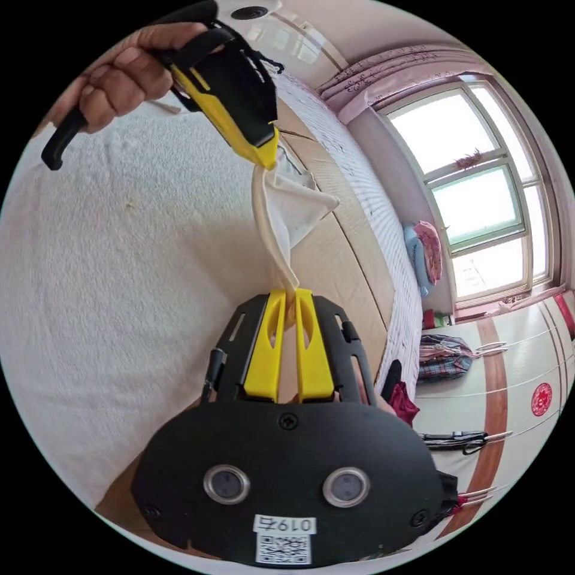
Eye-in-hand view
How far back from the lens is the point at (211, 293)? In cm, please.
17.3 cm

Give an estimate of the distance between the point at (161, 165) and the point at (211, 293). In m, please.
0.188 m

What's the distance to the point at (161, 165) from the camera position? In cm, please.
14.4 cm

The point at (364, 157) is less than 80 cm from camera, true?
no

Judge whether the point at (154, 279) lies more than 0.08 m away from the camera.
yes

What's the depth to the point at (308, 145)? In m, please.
0.454 m

